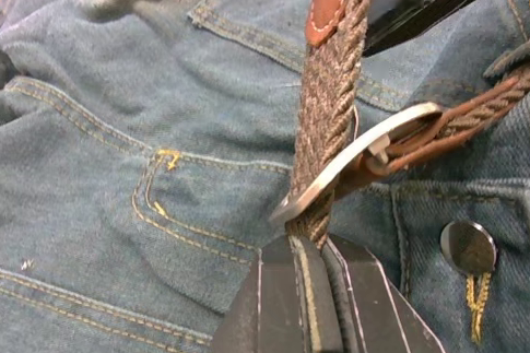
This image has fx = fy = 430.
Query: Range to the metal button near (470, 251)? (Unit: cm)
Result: 9.7 centimetres
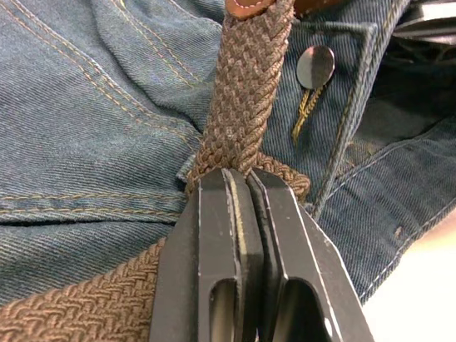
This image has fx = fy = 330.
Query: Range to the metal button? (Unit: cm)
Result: 10.9 centimetres
